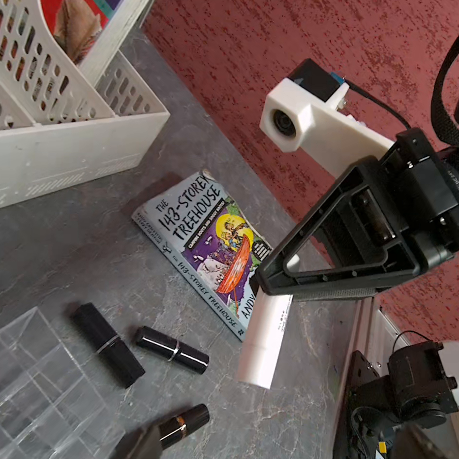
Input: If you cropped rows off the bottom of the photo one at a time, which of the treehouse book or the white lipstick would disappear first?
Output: the white lipstick
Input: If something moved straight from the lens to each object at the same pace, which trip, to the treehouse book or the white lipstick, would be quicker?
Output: the white lipstick
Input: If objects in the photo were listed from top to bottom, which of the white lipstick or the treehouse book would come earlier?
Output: the treehouse book
